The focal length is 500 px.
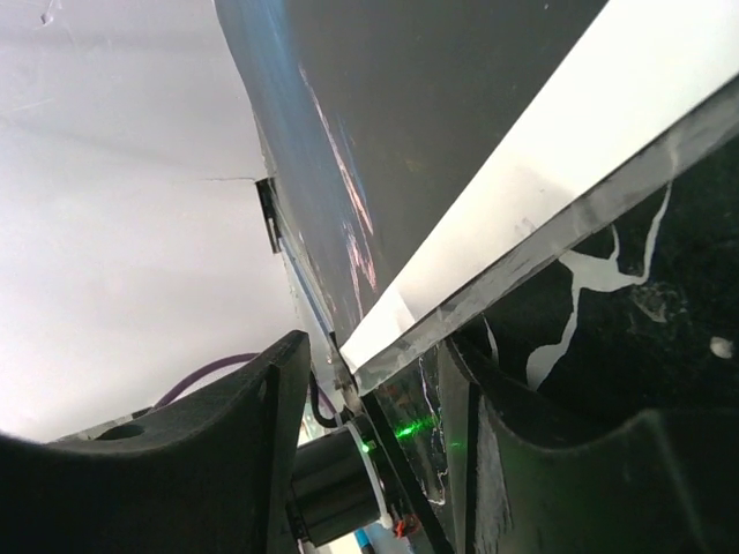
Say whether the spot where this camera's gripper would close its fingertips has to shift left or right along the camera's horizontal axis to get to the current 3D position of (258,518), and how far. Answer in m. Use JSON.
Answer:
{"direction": "left", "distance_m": 0.020}

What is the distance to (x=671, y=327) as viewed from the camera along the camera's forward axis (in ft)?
0.22

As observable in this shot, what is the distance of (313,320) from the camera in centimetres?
47.4

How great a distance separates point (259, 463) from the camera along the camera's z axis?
0.09 m

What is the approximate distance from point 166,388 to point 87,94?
37.3cm

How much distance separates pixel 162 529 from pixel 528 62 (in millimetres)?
82

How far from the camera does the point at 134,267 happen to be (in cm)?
51.9

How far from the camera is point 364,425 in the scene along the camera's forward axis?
32.5cm

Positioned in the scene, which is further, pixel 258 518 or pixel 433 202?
pixel 433 202

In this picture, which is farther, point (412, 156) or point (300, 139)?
point (300, 139)

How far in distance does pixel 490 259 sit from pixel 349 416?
29.1cm

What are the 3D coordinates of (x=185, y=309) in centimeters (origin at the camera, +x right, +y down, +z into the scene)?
(-20.7, 3.7, 57.6)

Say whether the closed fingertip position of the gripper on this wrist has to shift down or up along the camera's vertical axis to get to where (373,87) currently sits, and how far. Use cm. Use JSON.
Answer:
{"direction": "up", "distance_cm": 7.3}

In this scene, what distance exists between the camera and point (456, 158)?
0.11 meters

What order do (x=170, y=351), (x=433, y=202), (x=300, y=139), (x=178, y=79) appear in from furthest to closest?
1. (x=170, y=351)
2. (x=178, y=79)
3. (x=300, y=139)
4. (x=433, y=202)

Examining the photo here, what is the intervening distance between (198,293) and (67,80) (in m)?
0.25

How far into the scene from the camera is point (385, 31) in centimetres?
12.4

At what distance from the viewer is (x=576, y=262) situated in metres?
0.08

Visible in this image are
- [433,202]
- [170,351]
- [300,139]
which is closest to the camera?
[433,202]

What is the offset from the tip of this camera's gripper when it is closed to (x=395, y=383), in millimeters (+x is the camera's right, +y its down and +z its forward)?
(13, 36, 107)

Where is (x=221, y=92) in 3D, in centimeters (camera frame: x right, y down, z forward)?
(-12.5, -15.6, 43.2)

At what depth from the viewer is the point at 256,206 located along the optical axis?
0.52 meters

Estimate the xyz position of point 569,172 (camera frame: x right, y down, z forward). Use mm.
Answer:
(32, -16, 77)

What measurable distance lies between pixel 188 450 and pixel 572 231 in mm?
66

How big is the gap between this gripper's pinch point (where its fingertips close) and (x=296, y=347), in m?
0.03

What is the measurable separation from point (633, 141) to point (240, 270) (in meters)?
0.54

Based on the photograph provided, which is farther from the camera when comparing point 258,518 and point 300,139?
point 300,139
